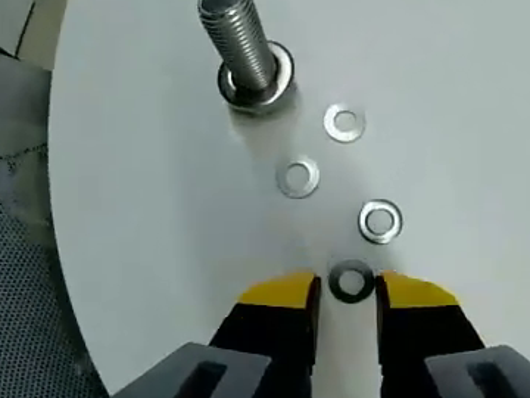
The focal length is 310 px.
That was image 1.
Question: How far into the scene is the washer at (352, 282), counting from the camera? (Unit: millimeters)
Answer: 127 mm

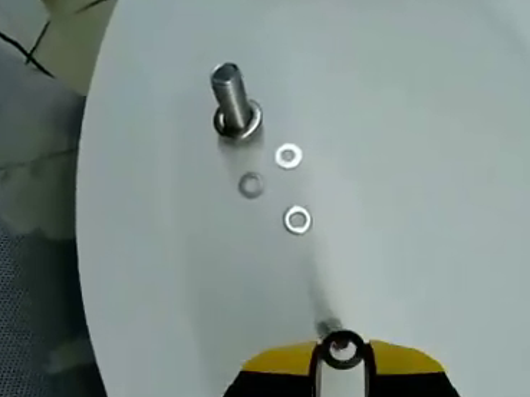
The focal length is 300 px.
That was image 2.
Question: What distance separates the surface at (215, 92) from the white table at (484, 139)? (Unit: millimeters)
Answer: 220 mm

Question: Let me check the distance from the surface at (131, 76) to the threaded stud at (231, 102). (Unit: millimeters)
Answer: 160 mm

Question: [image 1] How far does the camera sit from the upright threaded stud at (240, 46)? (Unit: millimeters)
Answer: 100 mm

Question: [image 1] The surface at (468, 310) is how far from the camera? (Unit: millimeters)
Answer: 112 mm

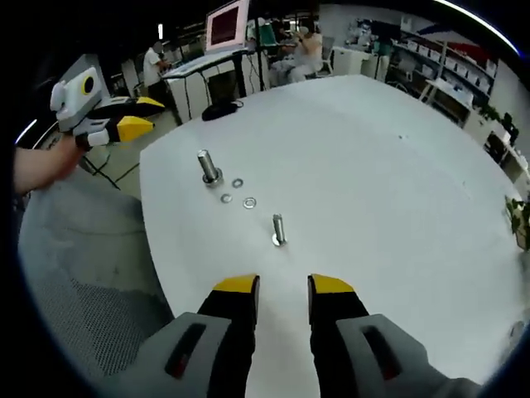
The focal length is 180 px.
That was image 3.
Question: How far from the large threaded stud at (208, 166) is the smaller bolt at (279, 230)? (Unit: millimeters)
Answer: 153 mm

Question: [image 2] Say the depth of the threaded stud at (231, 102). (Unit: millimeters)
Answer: 185 mm

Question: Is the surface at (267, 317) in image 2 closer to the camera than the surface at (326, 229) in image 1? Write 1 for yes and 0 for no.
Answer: 0

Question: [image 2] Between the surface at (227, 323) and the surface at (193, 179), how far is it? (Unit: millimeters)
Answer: 105 mm

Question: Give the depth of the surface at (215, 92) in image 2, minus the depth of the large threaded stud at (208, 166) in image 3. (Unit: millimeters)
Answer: -78 mm

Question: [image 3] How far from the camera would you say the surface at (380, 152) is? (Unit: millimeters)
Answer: 325 mm

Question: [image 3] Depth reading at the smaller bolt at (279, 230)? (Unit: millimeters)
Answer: 197 mm

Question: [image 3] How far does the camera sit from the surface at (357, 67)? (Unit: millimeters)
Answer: 2503 mm

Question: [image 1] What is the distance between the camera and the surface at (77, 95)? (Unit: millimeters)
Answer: 183 mm

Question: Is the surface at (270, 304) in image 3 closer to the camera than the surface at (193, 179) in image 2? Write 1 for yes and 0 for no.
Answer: 1

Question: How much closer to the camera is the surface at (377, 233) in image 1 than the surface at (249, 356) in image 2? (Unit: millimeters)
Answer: 53 mm

